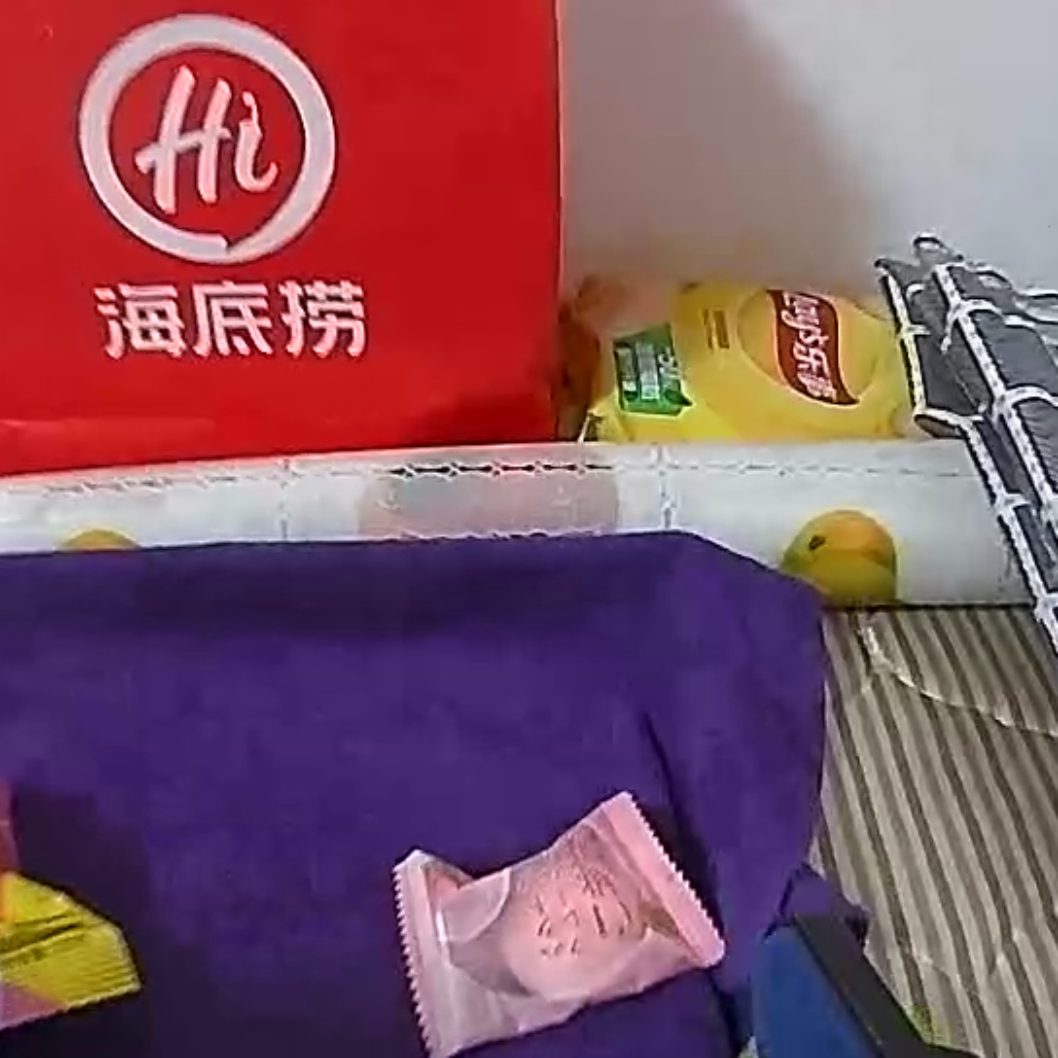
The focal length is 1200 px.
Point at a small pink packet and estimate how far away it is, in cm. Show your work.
Position in the image: (553, 938)
Edge pixels: (407, 964), (686, 877)
Size in pixels = √((686 - 407)² + (964 - 877)²) = 292 px
Physical size ≈ 7.0 cm
Distance = focal length × physical size / size in pixels = 1200 × 7.0 / 292 = 28.8 cm
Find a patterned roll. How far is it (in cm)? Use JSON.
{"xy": [203, 510], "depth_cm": 38.6}
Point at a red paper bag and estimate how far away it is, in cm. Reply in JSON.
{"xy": [222, 121], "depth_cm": 35.5}
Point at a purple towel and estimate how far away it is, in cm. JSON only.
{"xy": [242, 743], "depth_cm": 35.6}
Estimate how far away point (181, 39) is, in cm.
33.8
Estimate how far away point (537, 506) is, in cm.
37.9
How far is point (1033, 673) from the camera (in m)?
0.364
